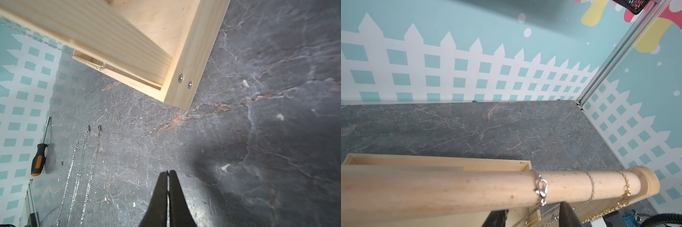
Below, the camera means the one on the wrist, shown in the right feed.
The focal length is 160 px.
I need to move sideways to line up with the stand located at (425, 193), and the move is 0.043 meters left.
